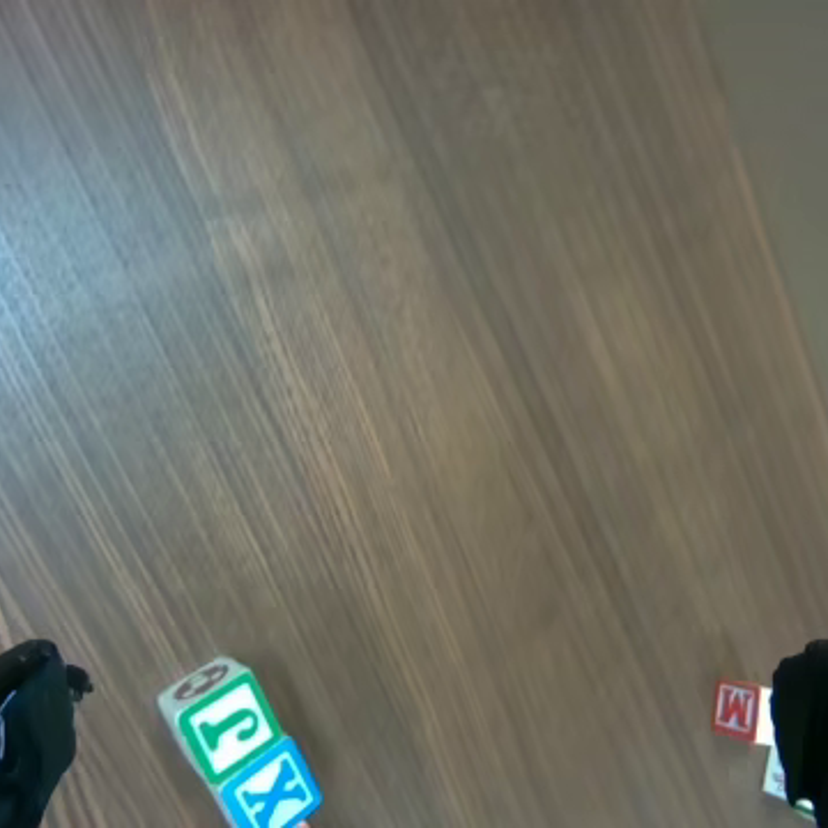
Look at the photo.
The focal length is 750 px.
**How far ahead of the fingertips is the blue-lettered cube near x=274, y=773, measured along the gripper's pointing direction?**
Around 11.2 centimetres.

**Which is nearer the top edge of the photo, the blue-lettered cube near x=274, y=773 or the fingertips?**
The fingertips.

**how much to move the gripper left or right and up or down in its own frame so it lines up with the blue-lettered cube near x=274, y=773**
Left 5.7 centimetres, down 16.0 centimetres.

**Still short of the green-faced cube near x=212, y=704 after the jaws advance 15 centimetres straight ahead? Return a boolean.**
False

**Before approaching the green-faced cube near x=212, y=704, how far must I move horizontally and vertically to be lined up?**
Left 7.7 centimetres, down 13.1 centimetres.

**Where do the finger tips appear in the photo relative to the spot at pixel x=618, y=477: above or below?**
Below.

